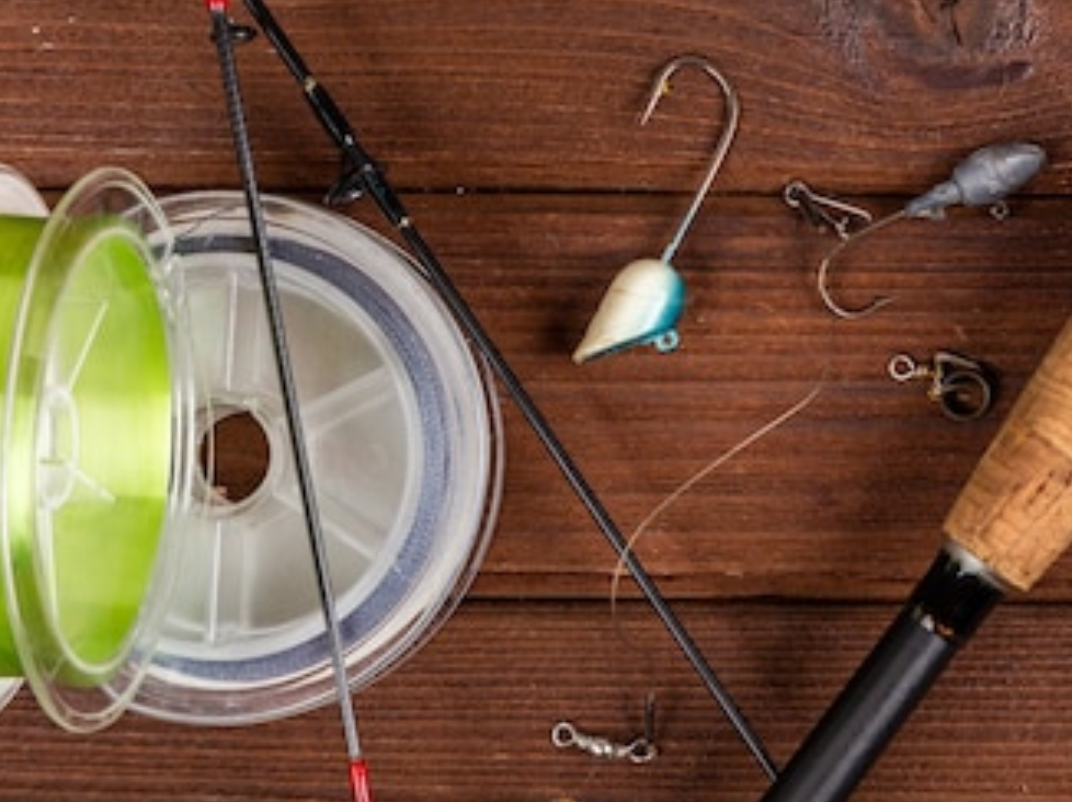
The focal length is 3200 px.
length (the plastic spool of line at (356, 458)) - 0.081 m
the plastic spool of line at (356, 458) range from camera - 0.525 m
